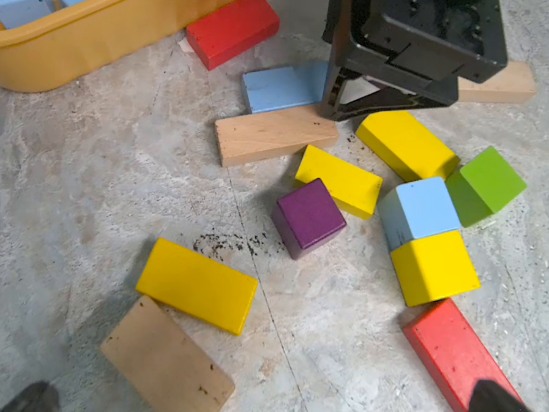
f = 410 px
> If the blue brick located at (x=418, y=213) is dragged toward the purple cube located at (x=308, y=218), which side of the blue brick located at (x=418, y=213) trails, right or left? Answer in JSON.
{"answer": "right"}
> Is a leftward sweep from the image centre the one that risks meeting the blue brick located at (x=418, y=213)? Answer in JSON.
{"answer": "no"}
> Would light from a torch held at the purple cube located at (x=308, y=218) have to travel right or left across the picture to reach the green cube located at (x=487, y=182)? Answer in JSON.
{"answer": "right"}
